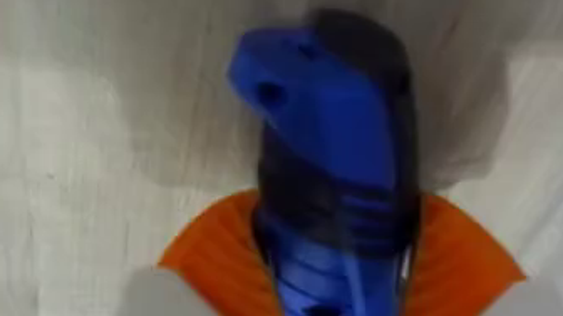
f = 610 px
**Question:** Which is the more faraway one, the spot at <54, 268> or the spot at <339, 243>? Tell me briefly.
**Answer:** Probably the spot at <54, 268>.

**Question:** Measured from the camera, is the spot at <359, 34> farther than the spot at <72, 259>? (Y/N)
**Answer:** N

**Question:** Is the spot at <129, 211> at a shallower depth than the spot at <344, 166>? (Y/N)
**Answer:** N

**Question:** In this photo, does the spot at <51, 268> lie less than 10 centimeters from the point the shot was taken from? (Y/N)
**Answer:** N

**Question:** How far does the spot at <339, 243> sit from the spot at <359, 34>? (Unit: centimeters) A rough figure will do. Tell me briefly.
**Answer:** About 6 centimeters, straight-line.

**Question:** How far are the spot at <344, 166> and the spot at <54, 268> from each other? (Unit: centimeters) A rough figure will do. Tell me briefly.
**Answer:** It comes to 12 centimeters.

